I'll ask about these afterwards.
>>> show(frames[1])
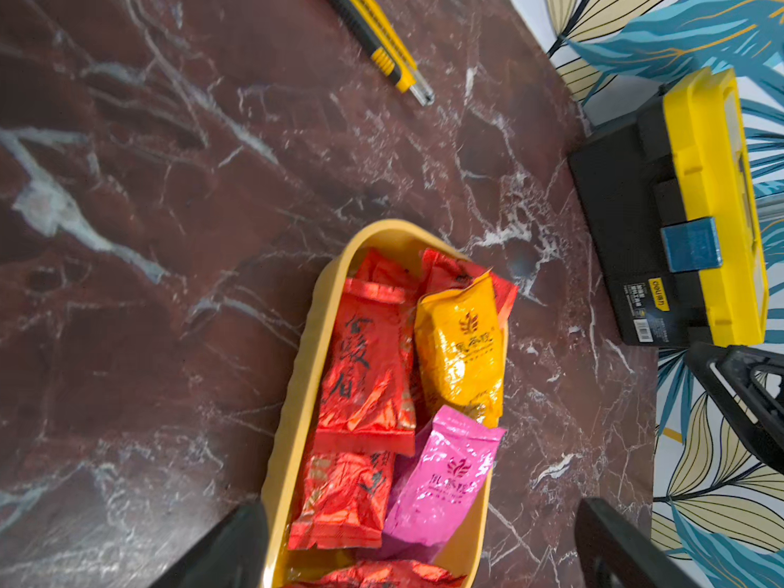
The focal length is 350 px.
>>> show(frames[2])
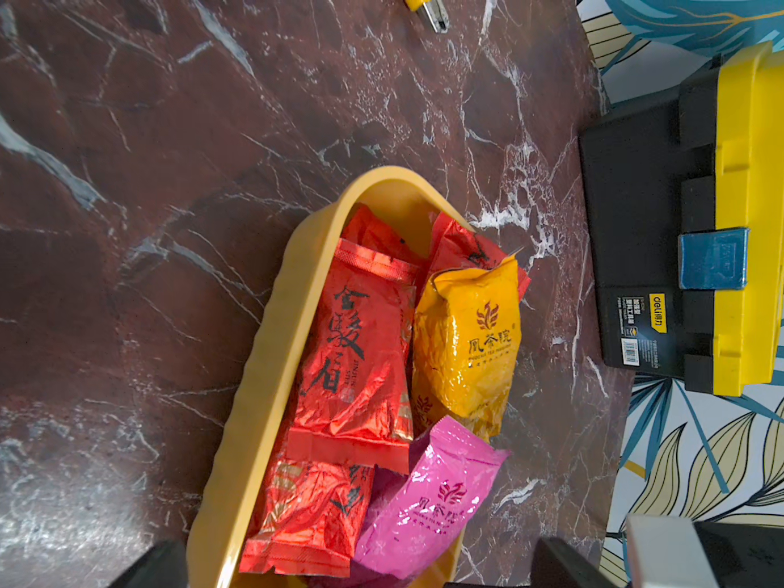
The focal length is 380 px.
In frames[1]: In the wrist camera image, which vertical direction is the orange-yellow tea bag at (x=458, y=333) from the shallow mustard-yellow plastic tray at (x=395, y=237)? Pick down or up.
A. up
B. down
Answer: B
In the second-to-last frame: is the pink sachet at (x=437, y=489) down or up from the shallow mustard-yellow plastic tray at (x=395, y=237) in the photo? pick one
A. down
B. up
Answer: A
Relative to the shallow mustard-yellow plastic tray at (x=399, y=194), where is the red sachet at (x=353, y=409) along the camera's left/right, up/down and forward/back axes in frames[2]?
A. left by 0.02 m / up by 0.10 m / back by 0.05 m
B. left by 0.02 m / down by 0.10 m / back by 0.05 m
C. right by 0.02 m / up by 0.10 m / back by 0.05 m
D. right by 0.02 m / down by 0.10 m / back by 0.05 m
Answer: B
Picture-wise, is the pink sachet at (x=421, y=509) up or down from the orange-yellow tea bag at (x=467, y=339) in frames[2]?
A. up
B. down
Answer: B
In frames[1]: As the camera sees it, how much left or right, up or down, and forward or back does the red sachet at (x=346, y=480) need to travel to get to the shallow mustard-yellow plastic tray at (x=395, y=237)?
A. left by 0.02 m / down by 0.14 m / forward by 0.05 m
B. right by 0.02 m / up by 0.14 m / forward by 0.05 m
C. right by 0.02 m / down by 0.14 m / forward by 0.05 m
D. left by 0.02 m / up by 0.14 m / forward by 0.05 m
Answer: B
